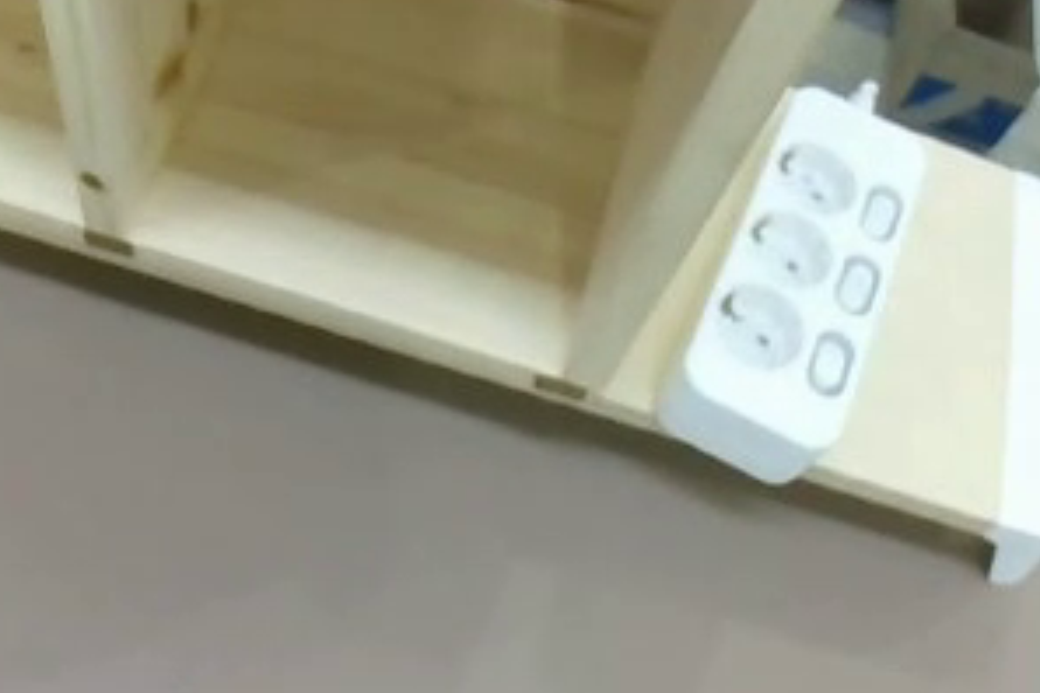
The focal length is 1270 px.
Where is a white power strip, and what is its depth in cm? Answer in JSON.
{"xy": [761, 393], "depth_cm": 48.3}
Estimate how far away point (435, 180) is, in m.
0.521
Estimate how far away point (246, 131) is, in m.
0.514
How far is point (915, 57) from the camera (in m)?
1.896
